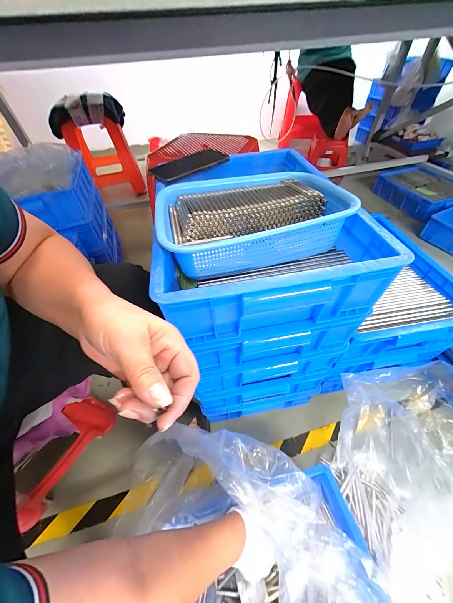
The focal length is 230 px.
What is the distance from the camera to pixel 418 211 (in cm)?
125.9

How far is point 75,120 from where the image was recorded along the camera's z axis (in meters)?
1.12

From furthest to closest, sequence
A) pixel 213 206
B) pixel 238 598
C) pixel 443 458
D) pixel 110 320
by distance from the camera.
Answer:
pixel 443 458 → pixel 238 598 → pixel 213 206 → pixel 110 320

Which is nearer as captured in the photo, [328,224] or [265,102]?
[328,224]

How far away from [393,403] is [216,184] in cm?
67.5

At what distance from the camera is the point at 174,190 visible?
39.0 centimetres

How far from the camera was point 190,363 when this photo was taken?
19.3 centimetres

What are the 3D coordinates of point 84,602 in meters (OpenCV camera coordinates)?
(-0.112, 0.239, 0.180)

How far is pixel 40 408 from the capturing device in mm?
422

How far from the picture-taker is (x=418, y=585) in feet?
1.34

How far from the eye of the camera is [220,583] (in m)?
0.44

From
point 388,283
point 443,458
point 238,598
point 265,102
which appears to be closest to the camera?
point 388,283

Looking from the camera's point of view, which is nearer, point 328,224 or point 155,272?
point 155,272

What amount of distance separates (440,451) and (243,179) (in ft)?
2.52

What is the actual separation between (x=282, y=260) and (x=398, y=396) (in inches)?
20.98

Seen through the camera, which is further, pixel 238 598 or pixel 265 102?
pixel 265 102

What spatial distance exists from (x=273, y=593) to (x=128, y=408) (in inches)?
20.84

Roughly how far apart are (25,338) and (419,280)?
0.78 meters

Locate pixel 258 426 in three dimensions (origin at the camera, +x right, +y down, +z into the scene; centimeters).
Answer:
(8.8, 34.3, 62.0)

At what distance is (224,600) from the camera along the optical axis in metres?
0.42

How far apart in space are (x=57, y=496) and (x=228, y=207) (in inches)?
29.07

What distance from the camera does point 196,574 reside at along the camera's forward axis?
0.880 feet

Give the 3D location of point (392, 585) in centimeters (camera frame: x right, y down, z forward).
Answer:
(29.3, 50.4, 40.2)
